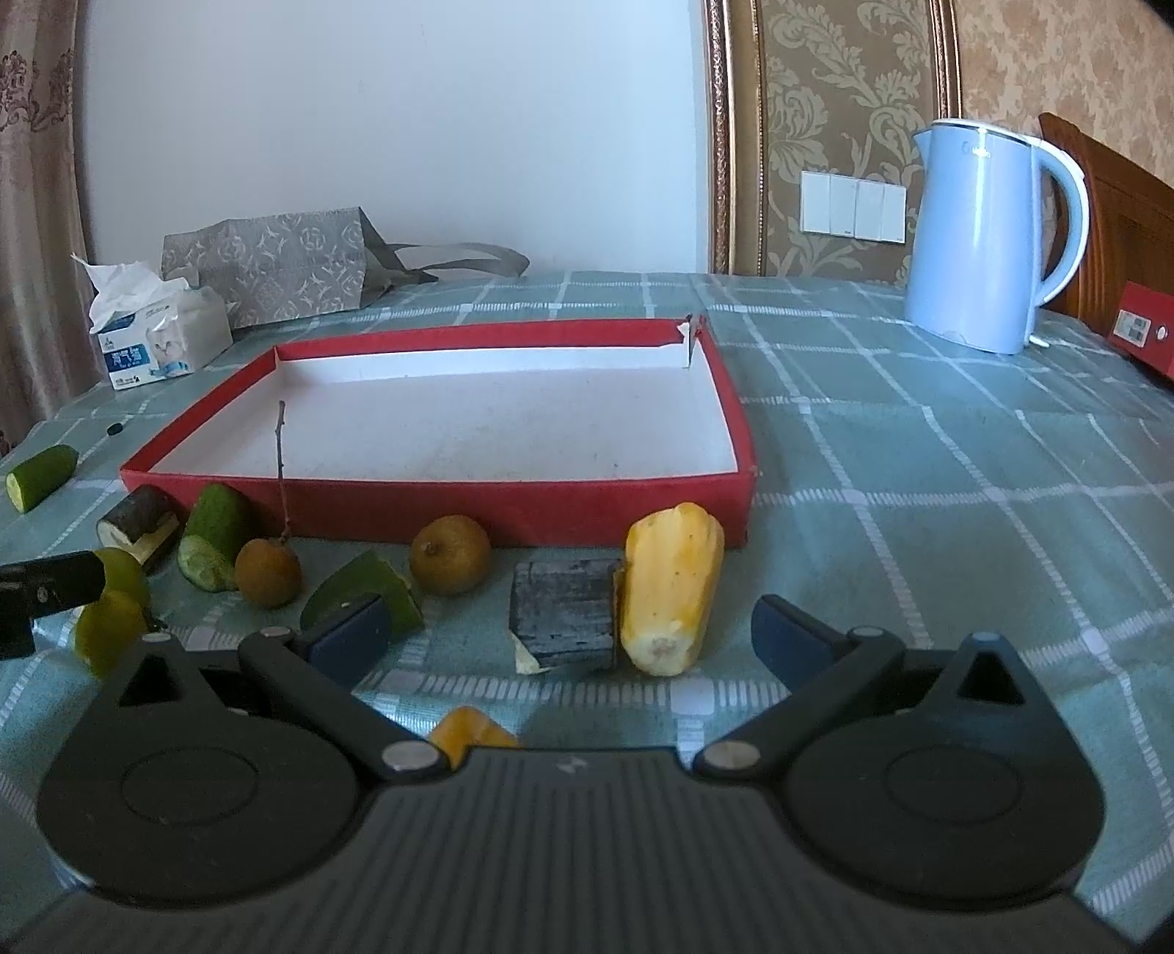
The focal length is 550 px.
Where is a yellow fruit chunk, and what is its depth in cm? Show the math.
Position in the image: (674, 548)
Edges: (665, 676), (677, 506)
Size in pixels = √((677 − 665)² + (676 − 506)²) = 170 px
Actual size ≈ 5.2 cm
Distance from the camera = focal length × actual size / size in pixels = 550 × 5.2 / 170 = 16.8 cm
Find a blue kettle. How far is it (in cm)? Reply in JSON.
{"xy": [976, 289], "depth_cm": 40.3}
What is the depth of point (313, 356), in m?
0.374
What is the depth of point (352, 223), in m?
0.506
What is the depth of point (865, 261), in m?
0.674
